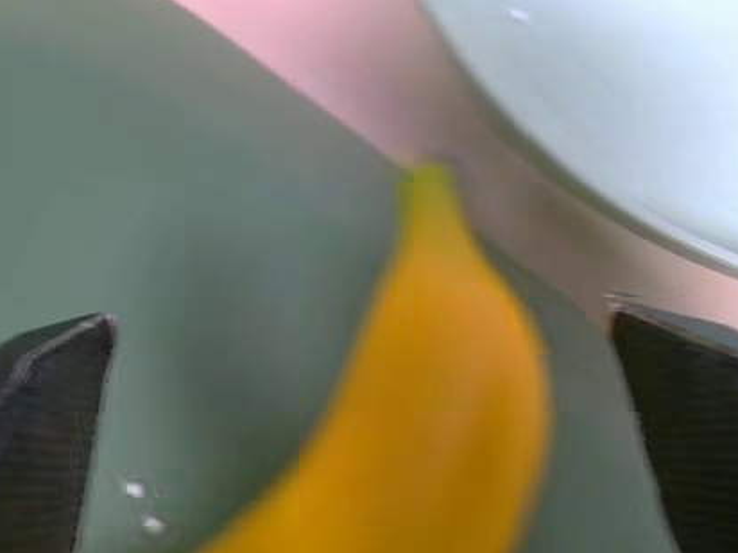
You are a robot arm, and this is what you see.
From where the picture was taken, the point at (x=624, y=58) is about seven inches away.
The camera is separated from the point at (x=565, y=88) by six inches.
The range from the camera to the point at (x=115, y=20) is seven inches.
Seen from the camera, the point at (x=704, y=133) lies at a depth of six inches.
